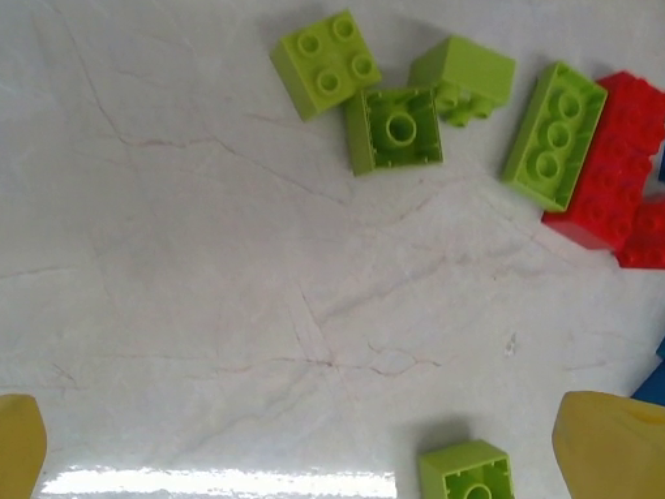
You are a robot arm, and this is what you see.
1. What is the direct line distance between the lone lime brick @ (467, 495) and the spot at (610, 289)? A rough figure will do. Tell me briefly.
roughly 13 centimetres
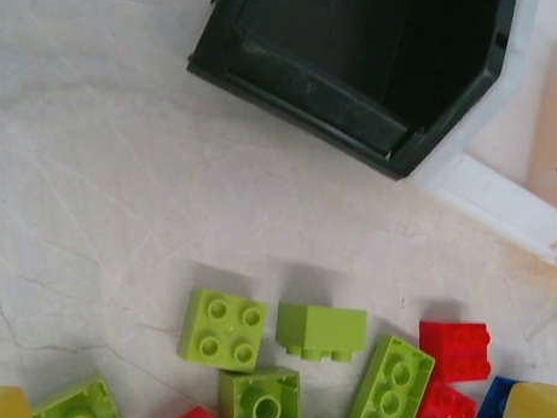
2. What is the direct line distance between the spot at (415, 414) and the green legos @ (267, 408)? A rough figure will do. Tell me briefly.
roughly 9 centimetres
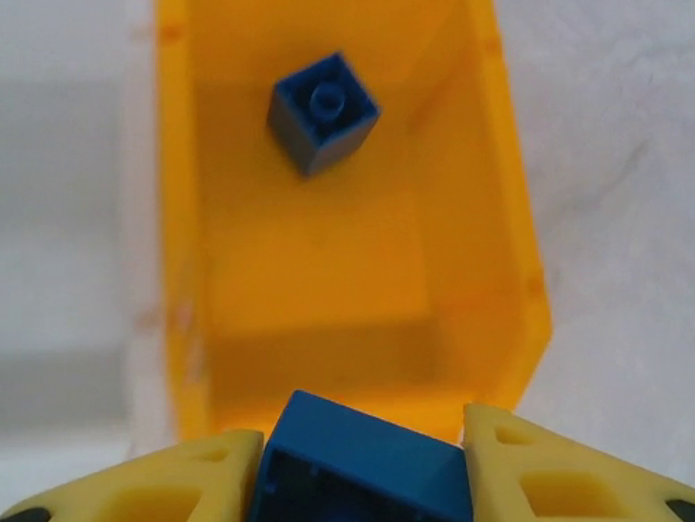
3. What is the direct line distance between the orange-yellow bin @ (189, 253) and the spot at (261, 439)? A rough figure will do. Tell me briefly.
roughly 8 centimetres
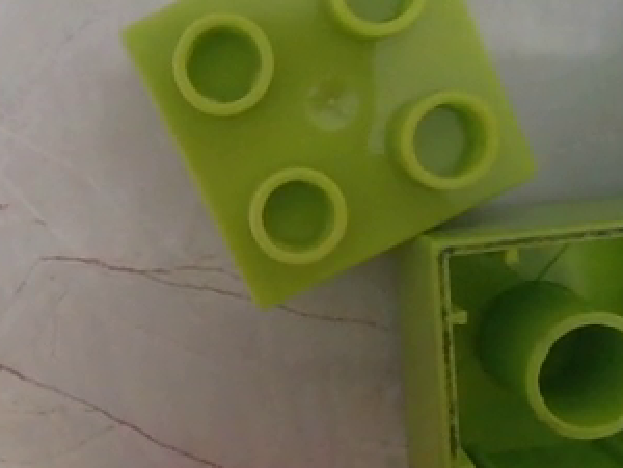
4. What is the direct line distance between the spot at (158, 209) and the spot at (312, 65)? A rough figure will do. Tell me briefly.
roughly 3 centimetres
